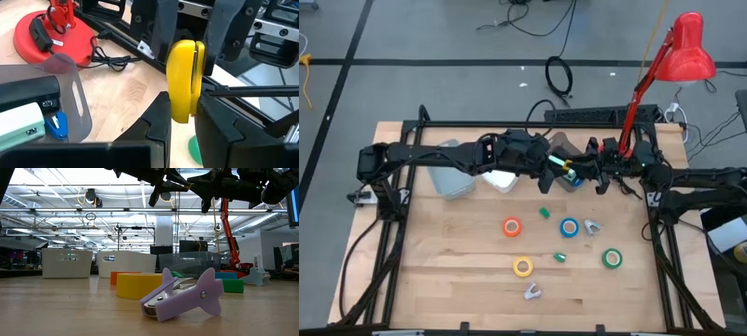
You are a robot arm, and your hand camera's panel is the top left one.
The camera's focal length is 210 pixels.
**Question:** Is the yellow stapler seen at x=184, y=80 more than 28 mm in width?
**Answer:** No

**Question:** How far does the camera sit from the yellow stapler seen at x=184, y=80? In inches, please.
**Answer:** 3.8 in

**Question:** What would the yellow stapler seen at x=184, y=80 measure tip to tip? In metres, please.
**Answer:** 0.041 m

